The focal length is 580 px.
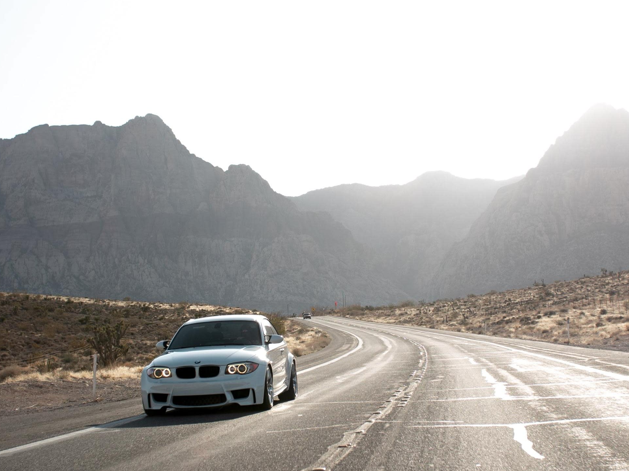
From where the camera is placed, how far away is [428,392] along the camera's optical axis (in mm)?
10699

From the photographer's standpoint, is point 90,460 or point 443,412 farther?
point 443,412

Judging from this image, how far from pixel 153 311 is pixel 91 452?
2134 inches

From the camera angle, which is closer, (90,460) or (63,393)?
(90,460)

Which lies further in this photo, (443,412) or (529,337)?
(529,337)

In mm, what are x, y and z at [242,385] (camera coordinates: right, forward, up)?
(-1023, 8261, -2137)

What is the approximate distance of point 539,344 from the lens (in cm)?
2683

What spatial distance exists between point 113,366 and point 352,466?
65.2ft

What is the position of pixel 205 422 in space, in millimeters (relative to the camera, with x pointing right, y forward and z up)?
(-1453, 7742, -2494)

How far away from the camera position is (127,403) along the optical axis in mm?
11001

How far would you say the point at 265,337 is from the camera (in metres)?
9.68

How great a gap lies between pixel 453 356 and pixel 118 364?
1415 cm

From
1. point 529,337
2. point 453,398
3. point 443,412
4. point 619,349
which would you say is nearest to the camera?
point 443,412

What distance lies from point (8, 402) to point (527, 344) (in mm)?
21648

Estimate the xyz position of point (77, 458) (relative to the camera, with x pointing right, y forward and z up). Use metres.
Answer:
(-2.38, 5.83, -2.24)

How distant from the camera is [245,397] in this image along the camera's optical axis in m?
8.35

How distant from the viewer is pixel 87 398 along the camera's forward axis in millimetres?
13100

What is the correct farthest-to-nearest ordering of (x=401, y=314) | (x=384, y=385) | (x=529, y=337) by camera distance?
1. (x=401, y=314)
2. (x=529, y=337)
3. (x=384, y=385)

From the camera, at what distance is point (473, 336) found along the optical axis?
1460 inches

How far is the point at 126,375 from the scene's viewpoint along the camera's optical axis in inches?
707

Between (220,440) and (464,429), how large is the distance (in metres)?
2.80

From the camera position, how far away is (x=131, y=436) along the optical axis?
22.8 feet

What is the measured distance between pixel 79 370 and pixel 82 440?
1577cm
